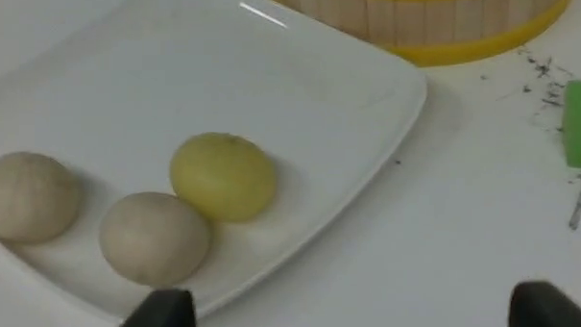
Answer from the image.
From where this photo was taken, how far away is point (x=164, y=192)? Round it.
Roughly 44 centimeters.
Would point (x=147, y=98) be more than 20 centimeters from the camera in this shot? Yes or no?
Yes.
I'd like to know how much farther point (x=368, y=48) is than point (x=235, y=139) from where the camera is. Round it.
Roughly 7 centimeters.
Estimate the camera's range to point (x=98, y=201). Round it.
Roughly 49 centimeters.
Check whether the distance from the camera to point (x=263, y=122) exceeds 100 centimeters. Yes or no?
No.
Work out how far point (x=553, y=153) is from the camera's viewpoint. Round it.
Roughly 48 centimeters.
